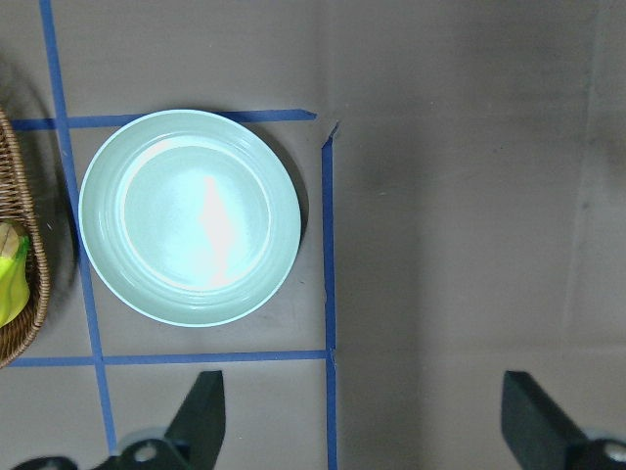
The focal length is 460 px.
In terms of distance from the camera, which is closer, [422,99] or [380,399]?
[422,99]

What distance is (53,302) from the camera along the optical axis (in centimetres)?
45.6

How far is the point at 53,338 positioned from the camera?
0.467 metres

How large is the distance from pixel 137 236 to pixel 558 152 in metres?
0.402

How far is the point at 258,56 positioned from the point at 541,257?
0.329 m

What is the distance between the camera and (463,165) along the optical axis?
0.427 metres

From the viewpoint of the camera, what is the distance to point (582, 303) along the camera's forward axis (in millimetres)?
466

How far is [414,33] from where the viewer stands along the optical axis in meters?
0.397

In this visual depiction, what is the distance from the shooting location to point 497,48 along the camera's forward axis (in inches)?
15.77

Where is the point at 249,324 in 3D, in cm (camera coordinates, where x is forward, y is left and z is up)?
(46.6, 7.3, -9.2)

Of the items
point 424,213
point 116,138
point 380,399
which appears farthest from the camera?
point 380,399

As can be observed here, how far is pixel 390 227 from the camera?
44.2 cm

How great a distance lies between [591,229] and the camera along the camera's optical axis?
445mm

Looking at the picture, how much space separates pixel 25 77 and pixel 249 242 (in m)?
0.244

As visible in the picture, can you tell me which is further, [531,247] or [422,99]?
[531,247]

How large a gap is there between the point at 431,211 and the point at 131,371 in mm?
349

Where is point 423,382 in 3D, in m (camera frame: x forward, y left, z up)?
(0.485, -0.108, -0.157)

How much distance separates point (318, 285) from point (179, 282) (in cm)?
13.5

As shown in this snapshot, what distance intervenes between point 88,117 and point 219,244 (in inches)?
6.42

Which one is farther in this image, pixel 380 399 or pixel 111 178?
pixel 380 399

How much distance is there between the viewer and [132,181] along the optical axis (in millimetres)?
418

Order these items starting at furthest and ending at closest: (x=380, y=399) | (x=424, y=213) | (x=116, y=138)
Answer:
(x=380, y=399)
(x=424, y=213)
(x=116, y=138)

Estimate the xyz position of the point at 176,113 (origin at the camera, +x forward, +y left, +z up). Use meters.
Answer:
(0.390, 0.124, 0.104)
